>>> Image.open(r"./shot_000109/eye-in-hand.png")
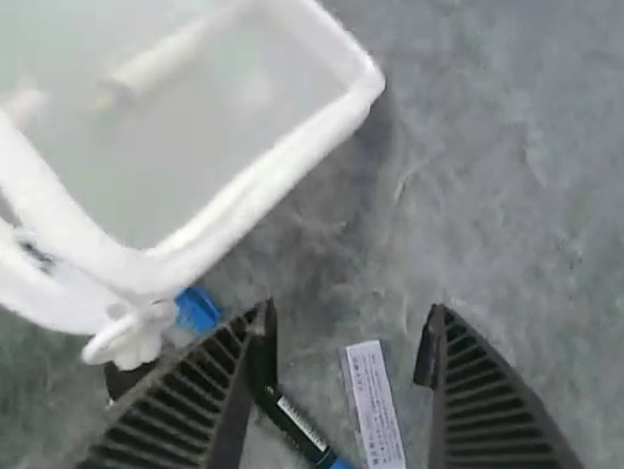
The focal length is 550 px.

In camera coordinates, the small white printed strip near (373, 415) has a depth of twenty-five centimetres.
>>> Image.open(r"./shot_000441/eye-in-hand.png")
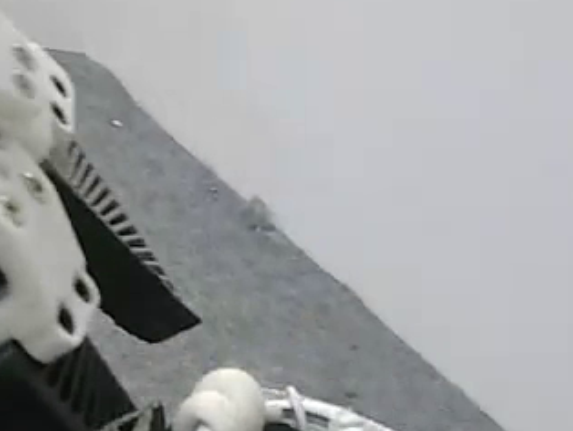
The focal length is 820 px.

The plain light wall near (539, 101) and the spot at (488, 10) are six centimetres apart.
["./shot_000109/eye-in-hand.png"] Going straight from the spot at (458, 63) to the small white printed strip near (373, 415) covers twenty centimetres.
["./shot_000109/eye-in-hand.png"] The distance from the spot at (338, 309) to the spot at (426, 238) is six centimetres.
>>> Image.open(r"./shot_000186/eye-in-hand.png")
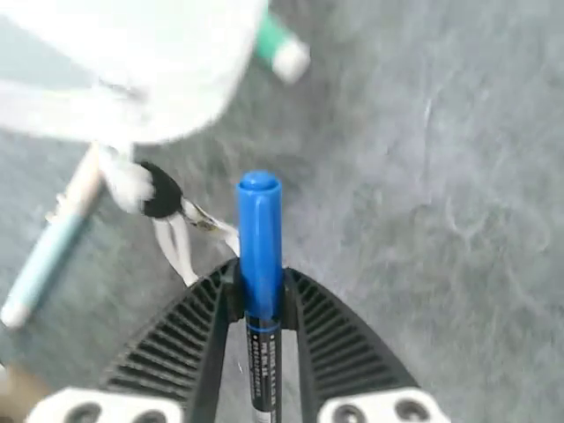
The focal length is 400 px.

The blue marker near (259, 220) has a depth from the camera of eleven centimetres.
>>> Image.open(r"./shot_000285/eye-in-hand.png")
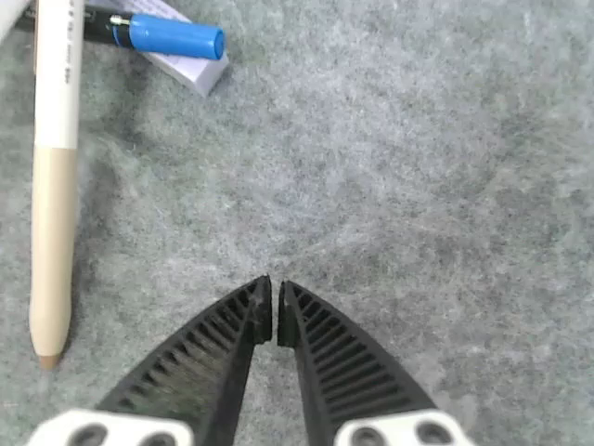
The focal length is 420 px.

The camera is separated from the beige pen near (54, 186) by twelve centimetres.
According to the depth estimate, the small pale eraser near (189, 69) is fourteen centimetres from the camera.
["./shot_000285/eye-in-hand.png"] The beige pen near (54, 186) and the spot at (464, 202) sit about thirteen centimetres from each other.
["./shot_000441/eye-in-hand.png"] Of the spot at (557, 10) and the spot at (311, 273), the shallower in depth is the spot at (557, 10).
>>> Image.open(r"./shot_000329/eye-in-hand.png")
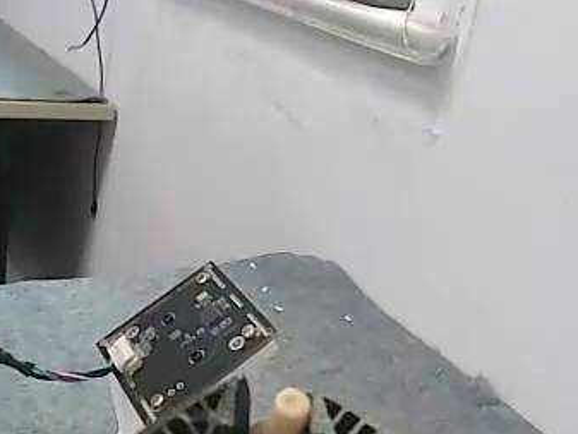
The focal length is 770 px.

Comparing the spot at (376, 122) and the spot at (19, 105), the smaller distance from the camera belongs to the spot at (376, 122).
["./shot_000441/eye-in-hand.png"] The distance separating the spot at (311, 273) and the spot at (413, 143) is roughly eleven centimetres.
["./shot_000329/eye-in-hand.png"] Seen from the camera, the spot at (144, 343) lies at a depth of twenty centimetres.
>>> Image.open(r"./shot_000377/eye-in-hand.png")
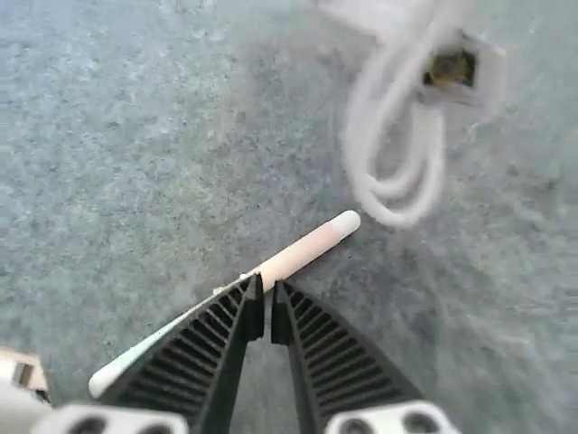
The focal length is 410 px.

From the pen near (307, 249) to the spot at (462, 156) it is eleven centimetres.
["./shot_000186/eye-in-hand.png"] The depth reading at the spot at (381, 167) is twenty-three centimetres.
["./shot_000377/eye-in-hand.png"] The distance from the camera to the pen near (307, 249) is twenty centimetres.
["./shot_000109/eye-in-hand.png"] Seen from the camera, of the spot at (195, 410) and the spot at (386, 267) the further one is the spot at (386, 267).
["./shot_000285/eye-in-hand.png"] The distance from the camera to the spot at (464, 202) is fifteen centimetres.
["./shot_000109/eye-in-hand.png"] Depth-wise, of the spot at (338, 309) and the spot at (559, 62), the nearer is the spot at (338, 309).
